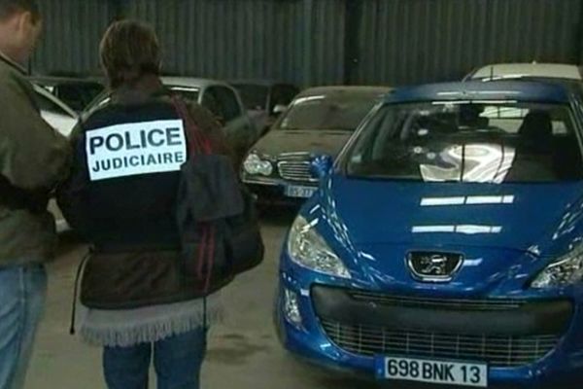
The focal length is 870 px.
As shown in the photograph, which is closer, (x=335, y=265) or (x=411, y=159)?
(x=335, y=265)

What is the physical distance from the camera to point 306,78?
46.4 ft

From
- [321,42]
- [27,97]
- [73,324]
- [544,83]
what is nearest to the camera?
[27,97]

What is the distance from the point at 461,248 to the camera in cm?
341

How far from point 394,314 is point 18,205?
1657 millimetres

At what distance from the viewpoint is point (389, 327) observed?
134 inches

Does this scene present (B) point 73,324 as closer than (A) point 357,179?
Yes

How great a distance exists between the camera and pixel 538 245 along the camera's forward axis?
3424 mm

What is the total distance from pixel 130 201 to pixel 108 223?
3.7 inches

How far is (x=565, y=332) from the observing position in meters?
3.32

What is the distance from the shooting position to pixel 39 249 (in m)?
2.27

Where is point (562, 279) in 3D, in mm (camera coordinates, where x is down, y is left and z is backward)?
(326, -1039, -3336)

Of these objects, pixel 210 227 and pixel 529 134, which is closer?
pixel 210 227

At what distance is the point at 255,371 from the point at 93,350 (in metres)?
0.84

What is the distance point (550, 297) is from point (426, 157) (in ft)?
4.06

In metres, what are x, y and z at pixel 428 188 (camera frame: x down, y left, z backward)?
(-0.03, -0.63, -4.01)

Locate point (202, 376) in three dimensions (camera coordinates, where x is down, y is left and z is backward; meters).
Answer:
(0.85, 0.41, -4.05)

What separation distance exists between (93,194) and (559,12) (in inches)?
508

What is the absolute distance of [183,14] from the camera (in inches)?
608

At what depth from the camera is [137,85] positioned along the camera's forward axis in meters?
2.37

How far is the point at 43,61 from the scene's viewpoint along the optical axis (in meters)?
16.1

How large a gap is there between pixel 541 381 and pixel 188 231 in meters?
1.70

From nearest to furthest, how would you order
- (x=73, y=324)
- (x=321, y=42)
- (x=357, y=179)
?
(x=73, y=324) → (x=357, y=179) → (x=321, y=42)
